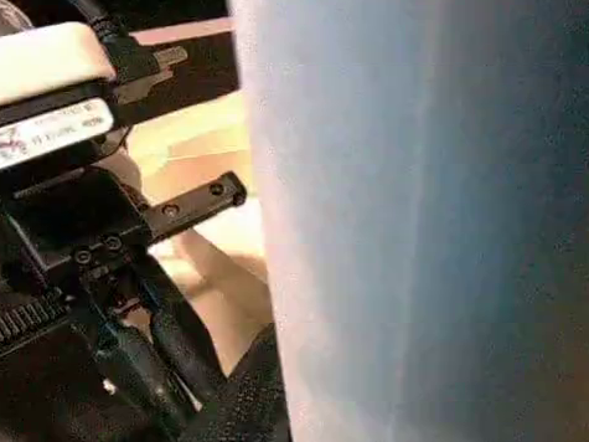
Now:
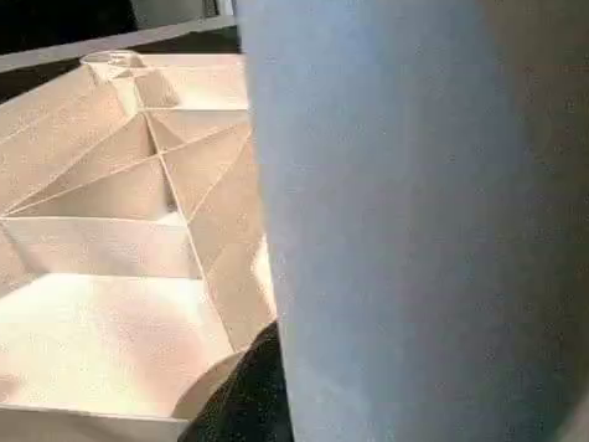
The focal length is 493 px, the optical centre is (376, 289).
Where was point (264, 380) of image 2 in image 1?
on the gripper
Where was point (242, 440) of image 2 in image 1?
on the gripper
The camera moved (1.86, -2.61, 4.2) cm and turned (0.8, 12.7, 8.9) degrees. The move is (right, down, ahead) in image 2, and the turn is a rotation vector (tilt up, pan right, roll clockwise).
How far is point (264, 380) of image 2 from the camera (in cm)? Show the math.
Same point in image 1: it moves with the camera, so can't triangulate
Depth by eye ≈ 7.9 cm
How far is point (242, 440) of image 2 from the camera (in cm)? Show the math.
Same point in image 1: it moves with the camera, so can't triangulate
Depth by eye ≈ 6.9 cm
